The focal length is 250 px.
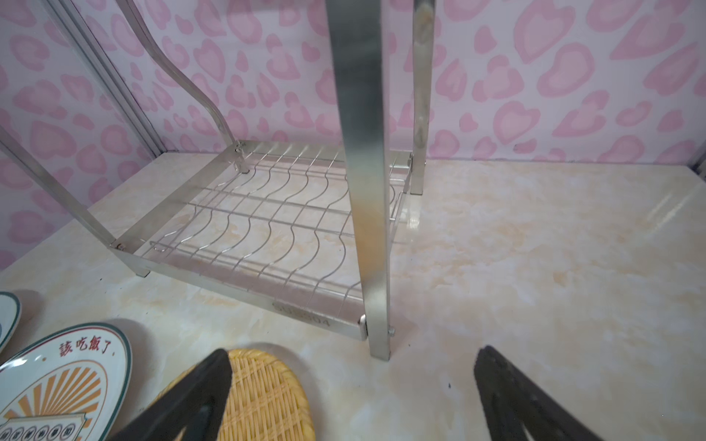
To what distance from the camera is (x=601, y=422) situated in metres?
0.208

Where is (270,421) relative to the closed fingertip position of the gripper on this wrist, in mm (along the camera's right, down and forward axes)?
(-74, 122, 132)

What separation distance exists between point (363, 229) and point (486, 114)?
43.4 centimetres

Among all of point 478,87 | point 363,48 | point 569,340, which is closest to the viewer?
point 363,48

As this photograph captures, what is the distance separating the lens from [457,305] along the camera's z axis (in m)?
0.291

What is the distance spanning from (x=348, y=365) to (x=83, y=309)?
1.295 feet

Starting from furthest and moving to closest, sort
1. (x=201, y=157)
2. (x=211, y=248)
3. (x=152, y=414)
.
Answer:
1. (x=201, y=157)
2. (x=211, y=248)
3. (x=152, y=414)

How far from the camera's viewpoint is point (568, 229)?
1.129 feet

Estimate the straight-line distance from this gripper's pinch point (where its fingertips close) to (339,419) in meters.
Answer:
0.184

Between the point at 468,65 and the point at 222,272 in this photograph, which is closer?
the point at 222,272

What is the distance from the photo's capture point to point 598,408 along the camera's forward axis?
214 millimetres

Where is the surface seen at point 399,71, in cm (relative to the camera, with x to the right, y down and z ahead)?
(9.1, -25.7, 45.2)

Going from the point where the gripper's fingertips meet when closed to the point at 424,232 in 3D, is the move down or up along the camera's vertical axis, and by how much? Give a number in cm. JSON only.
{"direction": "up", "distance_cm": 3.6}

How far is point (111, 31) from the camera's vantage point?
54.1 centimetres

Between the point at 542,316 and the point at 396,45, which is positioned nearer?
the point at 542,316

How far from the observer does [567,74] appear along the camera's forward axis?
39.1 centimetres

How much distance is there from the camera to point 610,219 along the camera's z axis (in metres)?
0.347

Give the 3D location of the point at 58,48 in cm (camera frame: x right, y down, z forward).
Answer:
(-62.8, -34.7, 52.9)

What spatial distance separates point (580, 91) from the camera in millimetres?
399

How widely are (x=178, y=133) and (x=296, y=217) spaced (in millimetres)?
517

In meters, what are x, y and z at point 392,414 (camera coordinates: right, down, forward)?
(0.040, 0.167, 0.229)

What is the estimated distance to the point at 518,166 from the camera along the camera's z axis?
45.1 cm

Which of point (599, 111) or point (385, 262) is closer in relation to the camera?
point (385, 262)

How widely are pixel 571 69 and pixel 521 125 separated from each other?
0.095 m

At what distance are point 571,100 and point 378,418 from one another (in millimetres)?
528

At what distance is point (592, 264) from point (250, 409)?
41.9 centimetres

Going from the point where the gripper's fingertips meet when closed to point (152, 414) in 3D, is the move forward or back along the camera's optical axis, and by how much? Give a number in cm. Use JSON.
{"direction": "back", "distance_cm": 3.1}
